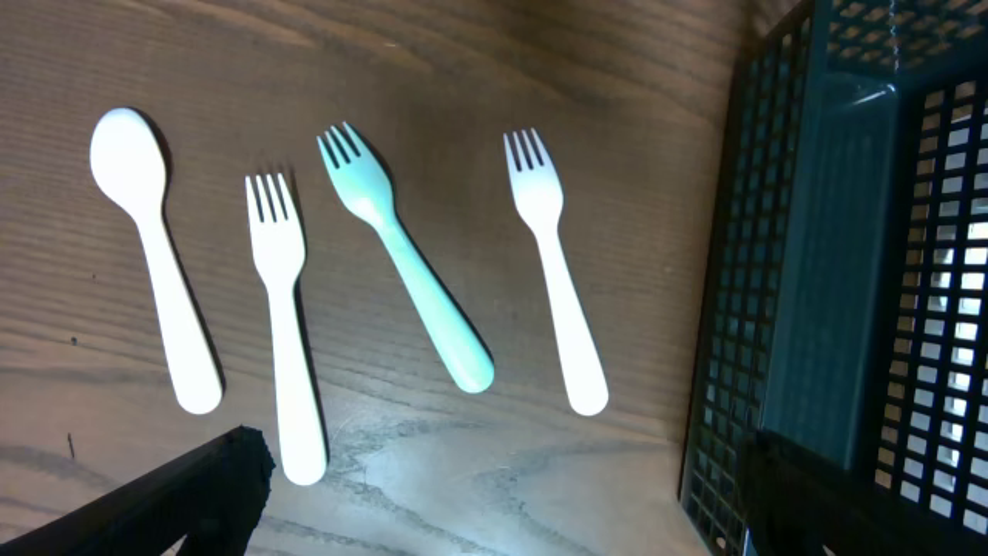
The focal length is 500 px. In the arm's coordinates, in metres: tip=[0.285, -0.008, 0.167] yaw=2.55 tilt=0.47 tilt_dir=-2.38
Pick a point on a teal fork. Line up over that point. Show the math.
Teal fork: pixel (358, 176)
Where the gripper would land: (460, 341)
Gap right in the image: about -0.053 m
Gap up in the image: about 0.084 m
Image right, in the arm's axes = (cos(yaw), sin(yaw)) = (cos(2.55), sin(2.55)) = (-0.830, 0.558)
Image up, in the arm's axes = (-sin(yaw), cos(yaw)) = (-0.558, -0.830)
Move = gap right * image right + gap up * image up = -0.053 * (-0.830, 0.558) + 0.084 * (-0.558, -0.830) = (-0.003, -0.099) m
New position = tip + move = (0.285, -0.008) + (-0.003, -0.099) = (0.282, -0.107) m
Length of the move = sqrt((-0.003)^2 + (-0.099)^2) = 0.099 m
Already lined up (within 0.02 m)? 0.099 >= 0.02, so no
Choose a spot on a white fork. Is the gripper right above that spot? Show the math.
White fork: pixel (275, 226)
Where the gripper would land: (460, 341)
Gap right in the image: about -0.096 m
Gap up in the image: about 0.059 m
Image right, in the arm's axes = (cos(yaw), sin(yaw)) = (cos(2.55), sin(2.55)) = (-0.830, 0.558)
Image up, in the arm's axes = (-sin(yaw), cos(yaw)) = (-0.558, -0.830)
Move = gap right * image right + gap up * image up = -0.096 * (-0.830, 0.558) + 0.059 * (-0.558, -0.830) = (0.047, -0.103) m
New position = tip + move = (0.285, -0.008) + (0.047, -0.103) = (0.332, -0.111) m
Length of the move = sqrt(0.047^2 + (-0.103)^2) = 0.113 m
Lined up (within 0.02 m)? 0.113 >= 0.02, so no
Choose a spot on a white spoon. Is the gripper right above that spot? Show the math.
White spoon: pixel (125, 153)
Where the gripper would land: (460, 341)
Gap right in the image: about -0.170 m
Gap up in the image: about 0.095 m
Image right, in the arm's axes = (cos(yaw), sin(yaw)) = (cos(2.55), sin(2.55)) = (-0.830, 0.558)
Image up, in the arm's axes = (-sin(yaw), cos(yaw)) = (-0.558, -0.830)
Move = gap right * image right + gap up * image up = -0.170 * (-0.830, 0.558) + 0.095 * (-0.558, -0.830) = (0.088, -0.174) m
New position = tip + move = (0.285, -0.008) + (0.088, -0.174) = (0.373, -0.182) m
Length of the move = sqrt(0.088^2 + (-0.174)^2) = 0.195 m
Lined up (within 0.02 m)? 0.195 >= 0.02, so no
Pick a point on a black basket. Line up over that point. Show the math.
Black basket: pixel (842, 348)
Where the gripper would land: (460, 341)
Gap right in the image: about 0.221 m
Gap up in the image: about -0.004 m
Image right, in the arm's axes = (cos(yaw), sin(yaw)) = (cos(2.55), sin(2.55)) = (-0.830, 0.558)
Image up, in the arm's axes = (-sin(yaw), cos(yaw)) = (-0.558, -0.830)
Move = gap right * image right + gap up * image up = 0.221 * (-0.830, 0.558) + (-0.004) * (-0.558, -0.830) = (-0.181, 0.127) m
New position = tip + move = (0.285, -0.008) + (-0.181, 0.127) = (0.104, 0.119) m
Length of the move = sqrt((-0.181)^2 + 0.127^2) = 0.221 m
Already lined up (within 0.02 m)? 0.221 >= 0.02, so no
